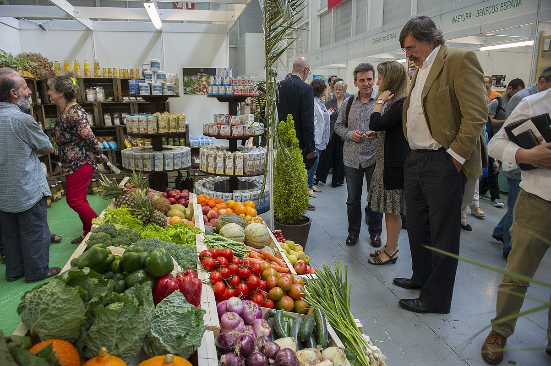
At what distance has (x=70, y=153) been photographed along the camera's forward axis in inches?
158

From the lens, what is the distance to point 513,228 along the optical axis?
2225mm

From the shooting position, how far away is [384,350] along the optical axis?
239cm

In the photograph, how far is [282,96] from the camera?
15.0 feet

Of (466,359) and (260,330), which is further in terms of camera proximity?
(466,359)

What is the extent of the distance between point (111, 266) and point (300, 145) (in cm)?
335

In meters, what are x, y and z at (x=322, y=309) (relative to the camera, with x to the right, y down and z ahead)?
(0.26, 0.70, 2.01)

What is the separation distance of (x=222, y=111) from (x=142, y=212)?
5.26m

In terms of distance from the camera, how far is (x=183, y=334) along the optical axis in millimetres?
1439

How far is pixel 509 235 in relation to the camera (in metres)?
3.76

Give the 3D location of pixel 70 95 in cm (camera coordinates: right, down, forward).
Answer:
(-227, -97, 400)

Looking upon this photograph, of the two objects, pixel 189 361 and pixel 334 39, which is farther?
pixel 334 39

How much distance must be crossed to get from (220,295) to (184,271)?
254 millimetres

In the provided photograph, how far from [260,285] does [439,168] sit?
1.50 meters

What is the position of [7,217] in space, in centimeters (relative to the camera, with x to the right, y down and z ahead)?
(-248, 32, 333)

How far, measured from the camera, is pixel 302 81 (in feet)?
14.8

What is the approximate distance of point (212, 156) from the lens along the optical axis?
4.53 metres

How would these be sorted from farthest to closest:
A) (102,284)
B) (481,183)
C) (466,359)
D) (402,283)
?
(481,183), (402,283), (466,359), (102,284)

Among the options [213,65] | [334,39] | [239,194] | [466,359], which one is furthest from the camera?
[334,39]

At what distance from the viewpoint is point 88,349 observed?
51.3 inches

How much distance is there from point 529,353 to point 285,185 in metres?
2.39

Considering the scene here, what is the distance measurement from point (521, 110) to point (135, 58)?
7.33 meters
